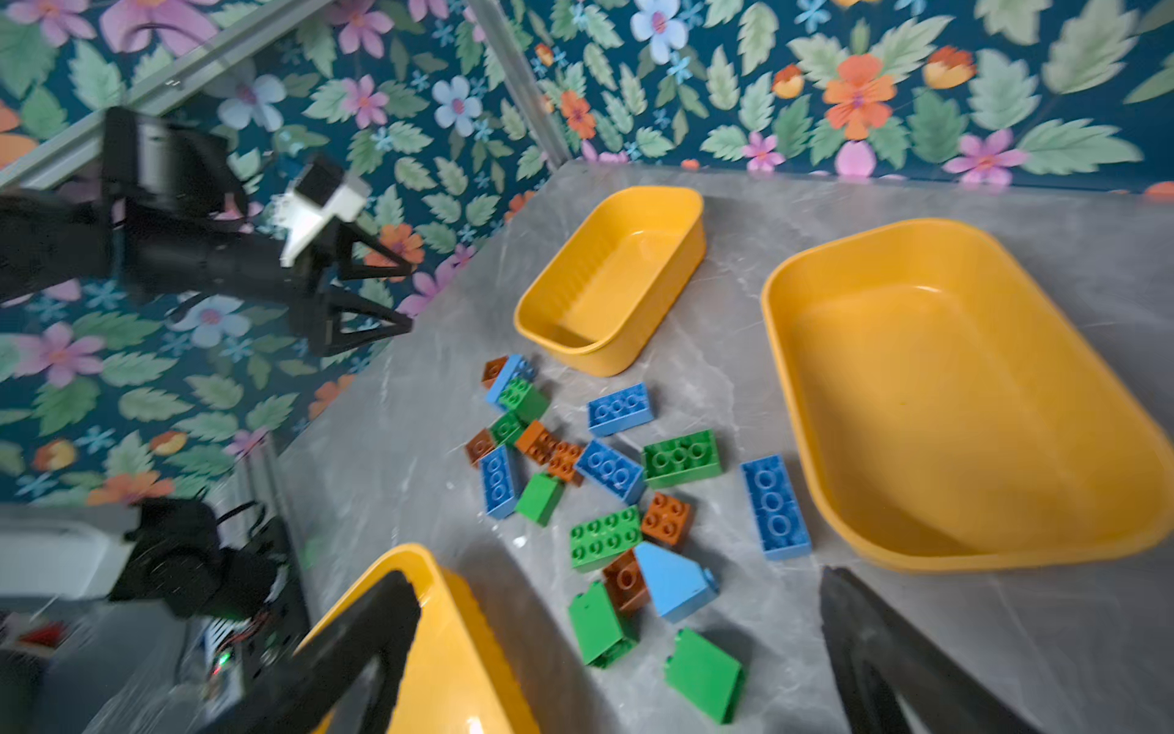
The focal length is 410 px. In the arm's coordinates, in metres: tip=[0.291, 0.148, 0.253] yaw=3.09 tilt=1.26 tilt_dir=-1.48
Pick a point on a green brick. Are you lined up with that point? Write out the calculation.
Green brick: at (704, 673)
Going straight down, the gripper lands at: (756, 702)
Error right in the picture ≈ -0.024 m
Error up in the picture ≈ 0.012 m
Picture right, in the arm's axes = (cos(yaw), sin(yaw)) = (cos(3.09), sin(3.09)) = (-0.999, 0.052)
Picture up, in the arm's axes = (-sin(yaw), cos(yaw)) = (-0.052, -0.999)
Move = error right × picture right + error up × picture up = -0.024 × (-0.999, 0.052) + 0.012 × (-0.052, -0.999) = (0.023, -0.013) m
Target = tip + move = (0.291, 0.148) + (0.023, -0.013) = (0.314, 0.135) m
Distance to move = √(0.023² + (-0.013)²) = 0.026 m
Lined up (within 0.02 m)? 0.026 ≥ 0.02, so no
